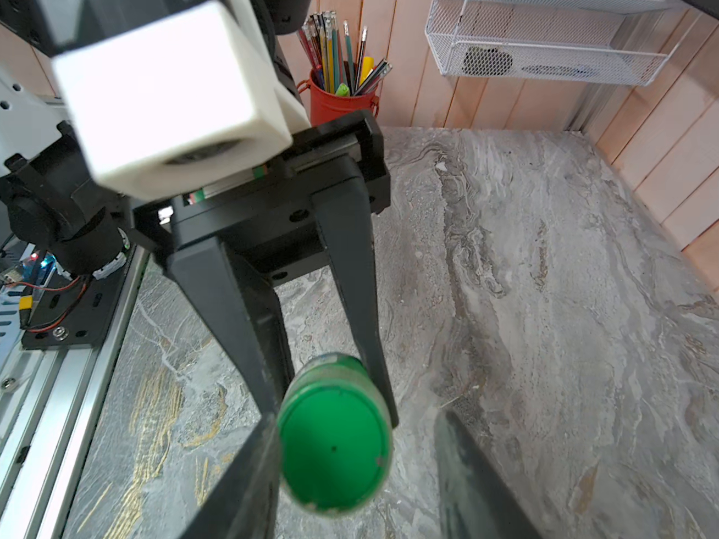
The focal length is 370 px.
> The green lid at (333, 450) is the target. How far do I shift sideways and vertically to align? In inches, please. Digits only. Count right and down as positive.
(-0.3, 0.1)
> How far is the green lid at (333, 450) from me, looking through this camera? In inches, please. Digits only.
3.7
